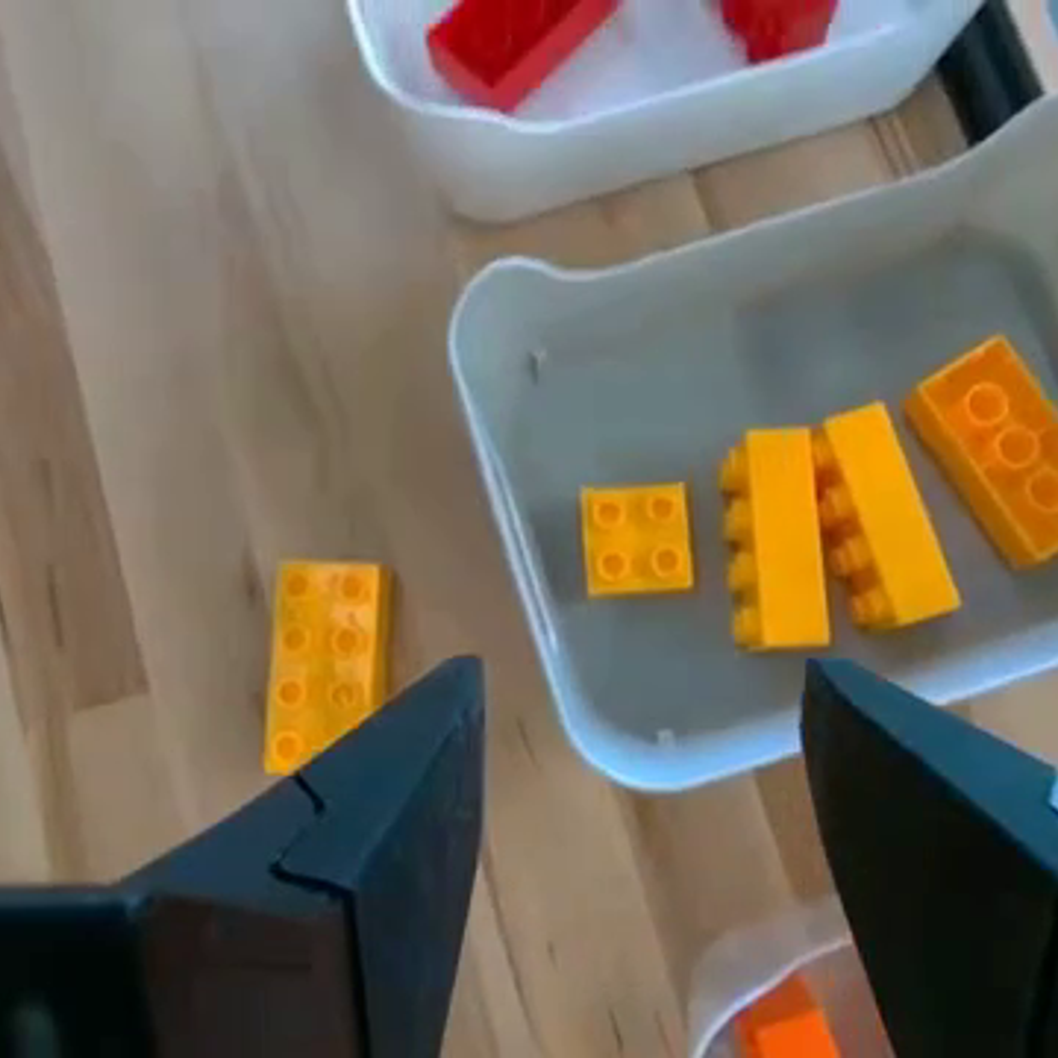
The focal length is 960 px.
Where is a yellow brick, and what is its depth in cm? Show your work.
Position in the image: (889, 568)
Opposite edges: (830, 418), (912, 622)
Apparent size = sqrt((912 - 830)^2 + (622 - 418)^2) = 220 px
True size: about 6.4 cm
Depth = focal length * true size / apparent size = 960 * 6.4 / 220 = 27.9 cm
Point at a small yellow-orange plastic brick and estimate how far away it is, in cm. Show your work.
Position in the image: (636, 515)
Opposite edges: (633, 486), (640, 591)
Apparent size = sqrt((640 - 633)^2 + (591 - 486)^2) = 105 px
True size: about 3.2 cm
Depth = focal length * true size / apparent size = 960 * 3.2 / 105 = 29.3 cm
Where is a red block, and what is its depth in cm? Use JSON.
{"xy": [498, 48], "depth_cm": 32.2}
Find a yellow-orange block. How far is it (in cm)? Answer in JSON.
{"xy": [1021, 465], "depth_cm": 28.7}
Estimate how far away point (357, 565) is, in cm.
29.3
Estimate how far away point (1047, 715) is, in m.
0.30
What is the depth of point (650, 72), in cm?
33.3
